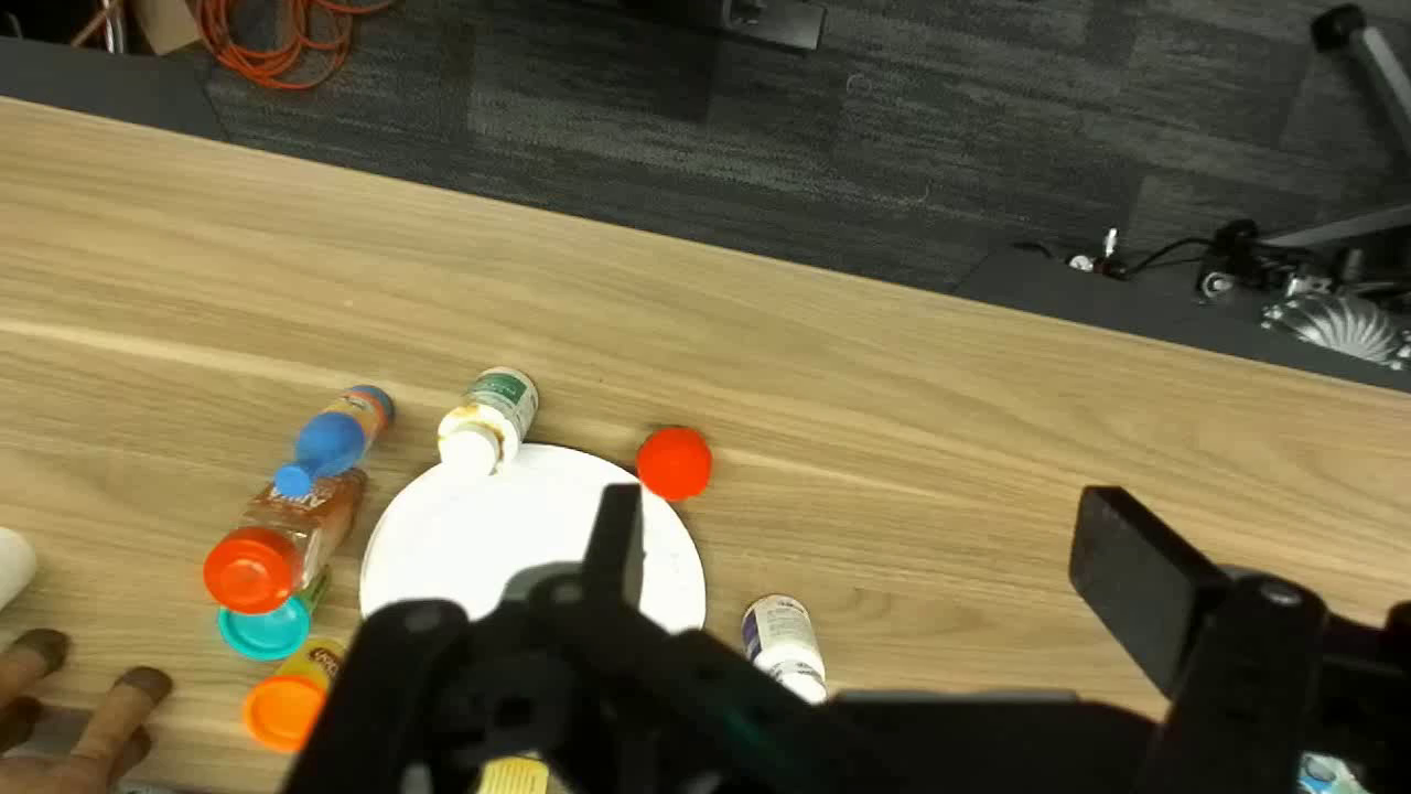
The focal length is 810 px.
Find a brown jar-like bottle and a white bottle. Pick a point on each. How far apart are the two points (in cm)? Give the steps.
Brown jar-like bottle: pixel (267, 558), depth ≈ 41.2 cm
White bottle: pixel (482, 428), depth ≈ 41.4 cm
Gap across the image ≈ 12.7 cm
Depth gap = 41.4 - 41.2 = 0.2 cm
Distance = √(gap across the image² + depth gap²) = √(12.7² + 0.2²) = 12.7 cm
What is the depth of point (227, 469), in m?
0.506
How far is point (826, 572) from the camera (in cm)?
55.0
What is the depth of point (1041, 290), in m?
1.252
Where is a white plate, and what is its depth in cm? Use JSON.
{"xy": [467, 530], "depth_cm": 52.1}
